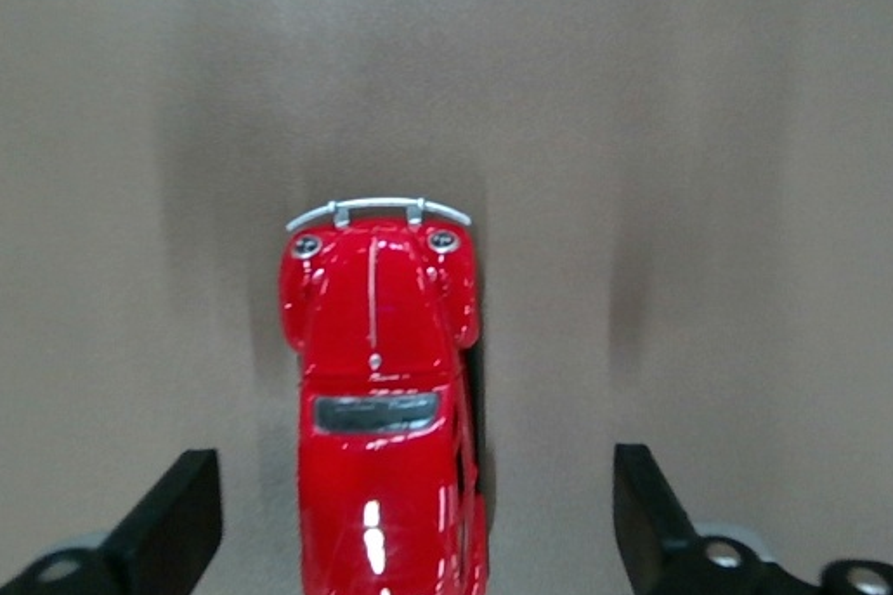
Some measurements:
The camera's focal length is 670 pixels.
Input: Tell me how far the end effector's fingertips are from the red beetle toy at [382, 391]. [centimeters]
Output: 3.2 centimeters in a straight line.
